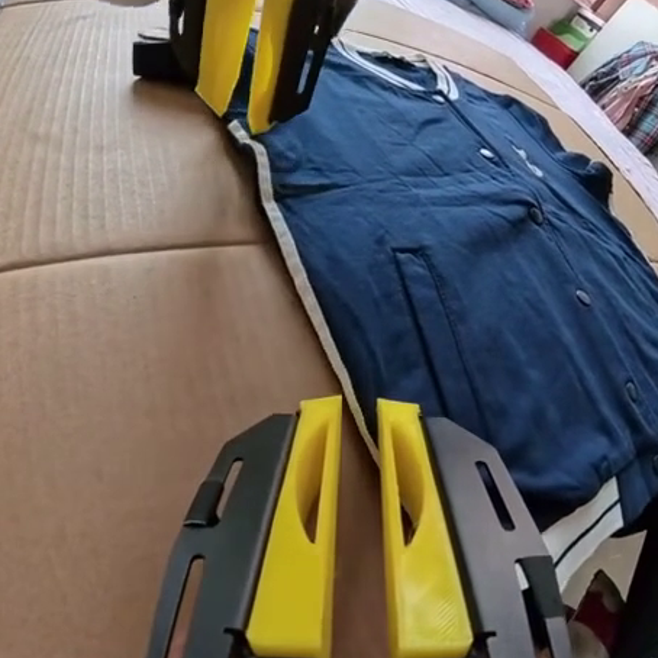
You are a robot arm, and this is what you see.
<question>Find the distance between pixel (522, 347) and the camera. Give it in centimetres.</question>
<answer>approx. 28.2 centimeters</answer>
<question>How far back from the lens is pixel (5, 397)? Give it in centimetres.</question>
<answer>approx. 14.8 centimeters</answer>
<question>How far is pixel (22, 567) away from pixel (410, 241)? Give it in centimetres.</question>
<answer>approx. 29.2 centimeters</answer>
